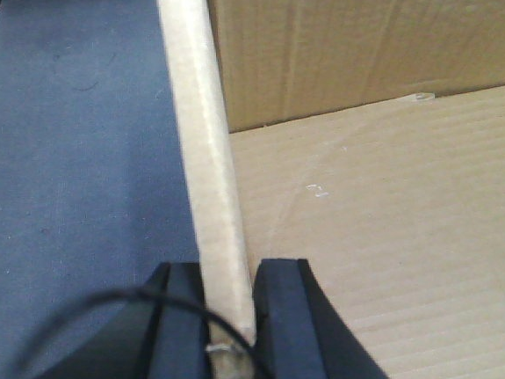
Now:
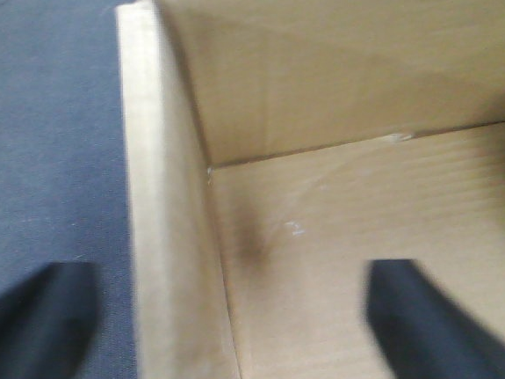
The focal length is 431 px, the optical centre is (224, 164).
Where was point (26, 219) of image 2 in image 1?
[113, 220]
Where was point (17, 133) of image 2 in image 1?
[103, 167]
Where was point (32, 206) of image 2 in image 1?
[116, 212]
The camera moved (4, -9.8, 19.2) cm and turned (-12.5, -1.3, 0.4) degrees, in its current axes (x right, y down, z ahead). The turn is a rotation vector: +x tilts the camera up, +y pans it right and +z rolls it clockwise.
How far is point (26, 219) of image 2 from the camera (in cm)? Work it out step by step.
Match in image 1: (113, 220)
Lens distortion: small
Without the rotation = (113, 220) rotated by (12.5, 1.3, -0.4) degrees = (124, 126)
Shift in x = 124 - 26 = 98 px
Pixels from centre = 124 - 224 = -100 px
Depth = (focal length * move right - pixels from centre * move ahead) / shift = (431 * 4 - (-100) * 19.2) / 98 = (1724 - (-1920)) / 98 = 3644 / 98 = 37.2 cm
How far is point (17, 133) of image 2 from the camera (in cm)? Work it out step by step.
Match in image 1: (103, 167)
Lens distortion: small
Without the rotation = (103, 167) rotated by (12.5, 1.3, -0.4) degrees = (111, 73)
Shift in x = 111 - 17 = 94 px
Pixels from centre = 111 - 224 = -113 px
Depth = (focal length * move right - pixels from centre * move ahead) / shift = (431 * 4 - (-113) * 19.2) / 94 = (1724 - (-2169.6)) / 94 = 3893.6 / 94 = 41.4 cm
